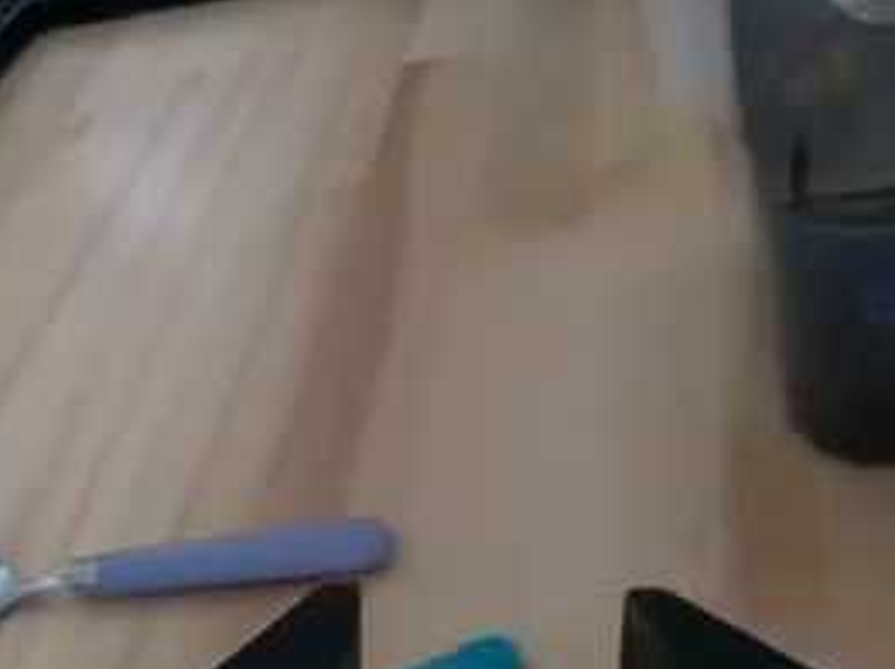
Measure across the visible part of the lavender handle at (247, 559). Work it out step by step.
Actual span ≈ 9.3 cm
Opposite edges: (77, 582), (392, 540)
Span in the image = √((392 − 77)² + (582 − 540)²) = 318 px
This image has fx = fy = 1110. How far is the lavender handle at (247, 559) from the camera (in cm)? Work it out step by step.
Distance = focal length × actual span / span in the image = 1110 × 9.3 / 318 = 32.5 cm
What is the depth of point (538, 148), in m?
0.447
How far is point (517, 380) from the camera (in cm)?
35.2
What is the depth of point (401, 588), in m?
0.302
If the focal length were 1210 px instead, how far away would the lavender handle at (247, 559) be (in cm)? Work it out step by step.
Distance = focal length × actual span / span in the image = 1210 × 9.3 / 318 = 35.4 cm
